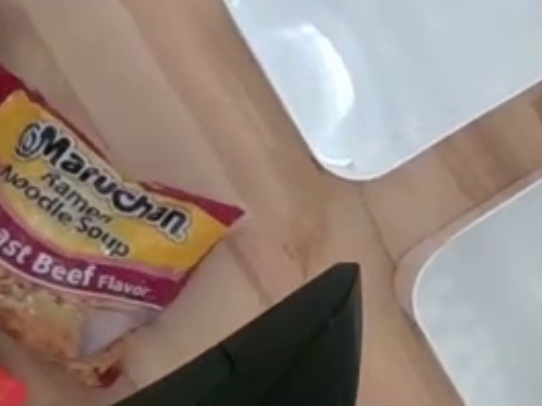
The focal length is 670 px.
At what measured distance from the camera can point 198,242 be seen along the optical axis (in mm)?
341

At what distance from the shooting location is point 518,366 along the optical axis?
0.369 meters

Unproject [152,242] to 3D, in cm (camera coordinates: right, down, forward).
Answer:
(-5.3, 1.9, 33.3)

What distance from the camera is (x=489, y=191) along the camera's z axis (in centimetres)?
37.7

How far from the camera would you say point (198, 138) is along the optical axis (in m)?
0.373

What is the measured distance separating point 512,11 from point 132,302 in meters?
0.266

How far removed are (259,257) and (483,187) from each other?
0.445ft

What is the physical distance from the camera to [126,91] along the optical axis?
372 millimetres

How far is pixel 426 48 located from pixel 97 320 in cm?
22.5

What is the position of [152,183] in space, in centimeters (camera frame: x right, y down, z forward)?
(-5.9, -1.1, 37.2)

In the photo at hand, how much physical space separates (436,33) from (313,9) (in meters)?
0.073

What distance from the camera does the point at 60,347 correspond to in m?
0.340

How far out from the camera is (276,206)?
0.373 m

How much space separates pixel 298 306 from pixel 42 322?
27.2 centimetres

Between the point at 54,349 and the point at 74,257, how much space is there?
0.151 ft

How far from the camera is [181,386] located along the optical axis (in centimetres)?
6.9

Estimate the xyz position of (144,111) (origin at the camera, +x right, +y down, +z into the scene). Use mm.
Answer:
(-64, -49, 372)

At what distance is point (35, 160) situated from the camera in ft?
1.067
